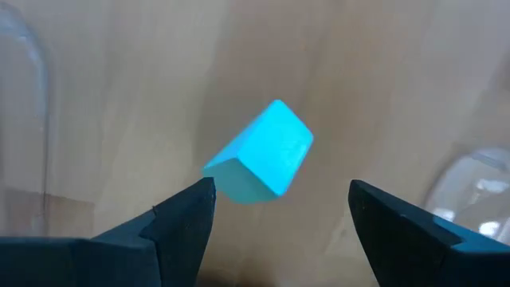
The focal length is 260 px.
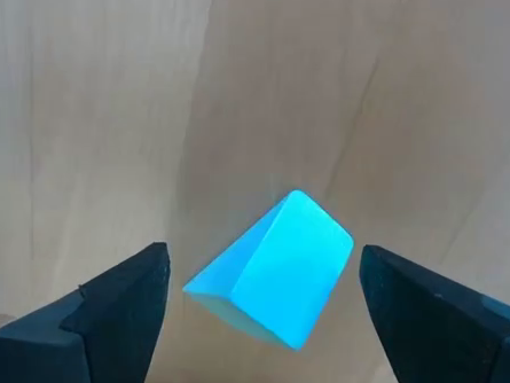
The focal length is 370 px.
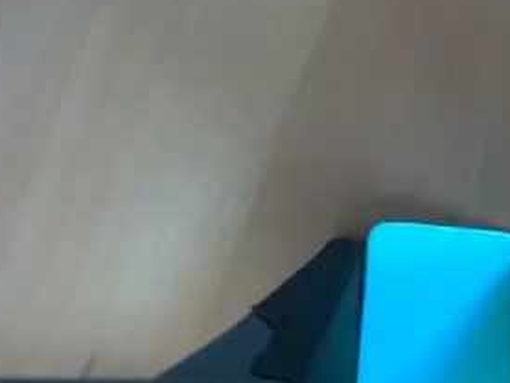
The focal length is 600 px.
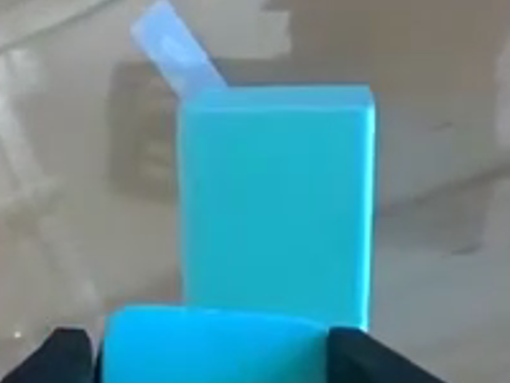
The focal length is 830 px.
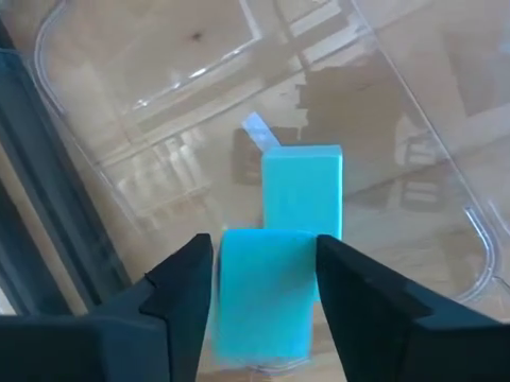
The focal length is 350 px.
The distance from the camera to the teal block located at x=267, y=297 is 10.8 cm.
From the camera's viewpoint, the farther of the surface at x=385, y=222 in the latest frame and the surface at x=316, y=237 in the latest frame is the surface at x=385, y=222 in the latest frame.
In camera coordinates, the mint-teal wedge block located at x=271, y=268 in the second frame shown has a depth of 10.7 cm.
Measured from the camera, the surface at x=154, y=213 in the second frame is 12.2 cm away.
